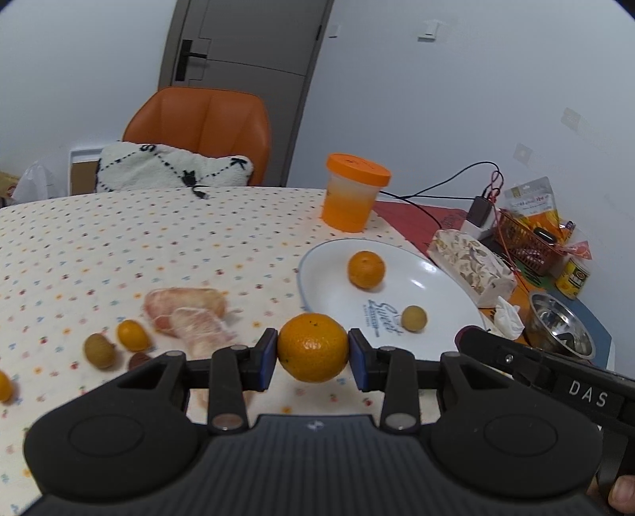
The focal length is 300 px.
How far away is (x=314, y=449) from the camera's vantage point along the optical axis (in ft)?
0.168

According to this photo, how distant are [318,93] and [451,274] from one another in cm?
147.4

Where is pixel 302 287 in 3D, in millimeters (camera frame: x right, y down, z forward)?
(-11, 18, 253)

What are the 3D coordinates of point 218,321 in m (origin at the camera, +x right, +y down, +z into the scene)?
(-0.073, 0.042, 0.212)

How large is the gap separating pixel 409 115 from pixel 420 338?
100.7 cm

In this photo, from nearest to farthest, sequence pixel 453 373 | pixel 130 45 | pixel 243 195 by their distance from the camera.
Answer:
pixel 453 373 < pixel 243 195 < pixel 130 45

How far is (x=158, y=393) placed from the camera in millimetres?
67

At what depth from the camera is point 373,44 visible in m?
1.077

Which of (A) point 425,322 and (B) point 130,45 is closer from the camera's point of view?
(A) point 425,322

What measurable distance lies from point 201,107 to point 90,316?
80.5cm

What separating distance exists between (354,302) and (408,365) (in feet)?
0.718

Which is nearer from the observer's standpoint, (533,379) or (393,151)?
(533,379)

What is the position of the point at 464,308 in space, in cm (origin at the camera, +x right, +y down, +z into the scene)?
(17.0, 4.9, 30.4)

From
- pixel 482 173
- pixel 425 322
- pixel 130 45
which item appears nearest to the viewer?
pixel 425 322

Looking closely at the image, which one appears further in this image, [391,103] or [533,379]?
[391,103]

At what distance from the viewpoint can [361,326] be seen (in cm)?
28.0

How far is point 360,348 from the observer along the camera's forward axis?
11.9 centimetres

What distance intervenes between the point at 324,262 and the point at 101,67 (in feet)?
5.205

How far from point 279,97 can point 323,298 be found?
63.52 inches

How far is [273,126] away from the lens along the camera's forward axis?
5.300ft

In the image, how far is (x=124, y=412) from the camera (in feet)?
0.176

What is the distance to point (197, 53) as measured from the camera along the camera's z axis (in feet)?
3.761

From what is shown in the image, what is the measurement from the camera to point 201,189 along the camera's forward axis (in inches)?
18.53
